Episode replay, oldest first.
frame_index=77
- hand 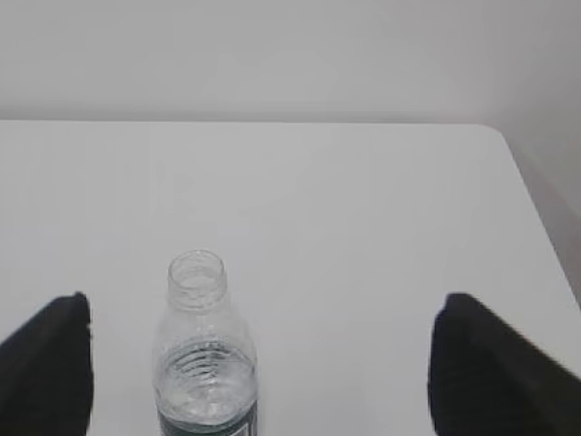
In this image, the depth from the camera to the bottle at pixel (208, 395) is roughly three hundred sixty-seven millimetres.
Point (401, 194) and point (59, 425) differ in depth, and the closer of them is point (59, 425).
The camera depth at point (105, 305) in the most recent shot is five hundred forty-six millimetres.
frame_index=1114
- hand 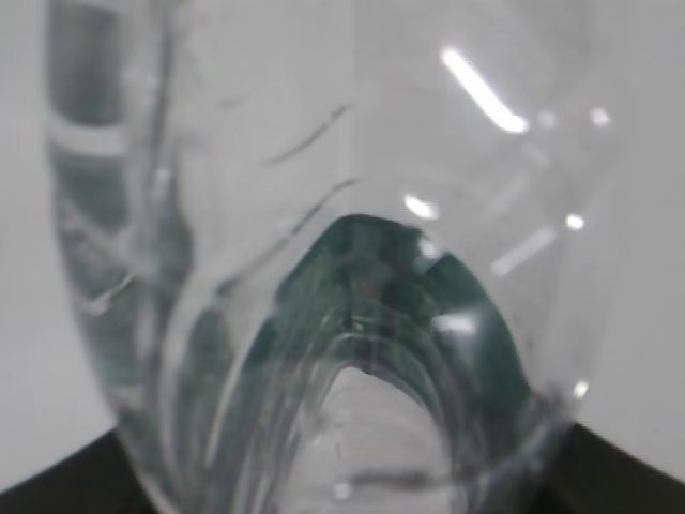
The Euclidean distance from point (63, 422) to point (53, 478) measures three hundred thirteen millimetres.
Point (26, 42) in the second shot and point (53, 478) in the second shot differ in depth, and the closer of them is point (53, 478) in the second shot.
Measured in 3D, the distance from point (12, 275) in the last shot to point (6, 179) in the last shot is forty-nine millimetres.
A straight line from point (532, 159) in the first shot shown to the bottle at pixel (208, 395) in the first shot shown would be five hundred seventy-one millimetres long.
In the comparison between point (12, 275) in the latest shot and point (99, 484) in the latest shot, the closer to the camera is point (99, 484) in the latest shot.
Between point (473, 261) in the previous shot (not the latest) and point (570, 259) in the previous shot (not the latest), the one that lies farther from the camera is point (570, 259) in the previous shot (not the latest).
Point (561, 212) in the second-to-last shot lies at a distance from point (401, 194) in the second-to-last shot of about three hundred one millimetres.
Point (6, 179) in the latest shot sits two hundred fifty-seven millimetres from the camera.
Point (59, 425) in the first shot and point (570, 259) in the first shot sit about nine hundred two millimetres from each other.
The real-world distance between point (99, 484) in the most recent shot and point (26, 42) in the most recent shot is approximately two hundred fifty-eight millimetres.
